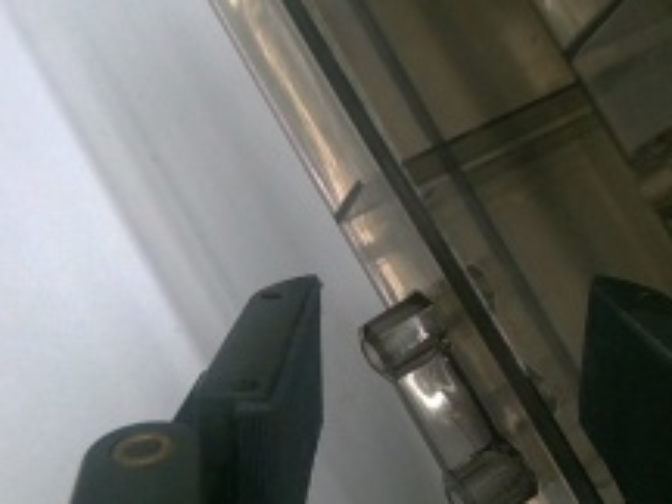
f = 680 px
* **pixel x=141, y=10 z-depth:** 16.4 cm.
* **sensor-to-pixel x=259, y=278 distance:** 15.2 cm.
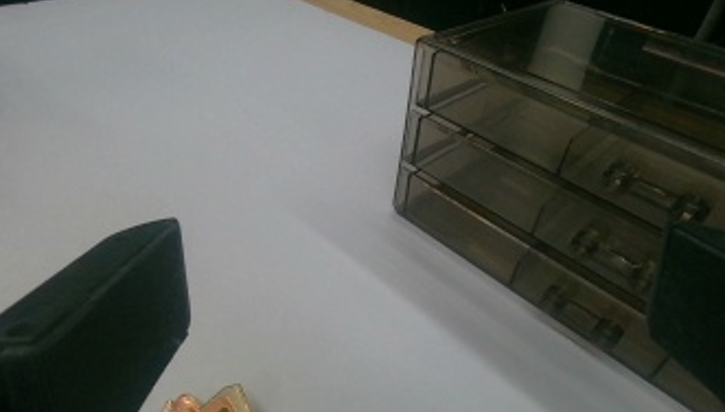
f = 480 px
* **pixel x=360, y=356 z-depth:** 20.6 cm.
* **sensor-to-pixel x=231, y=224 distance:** 26.4 cm.
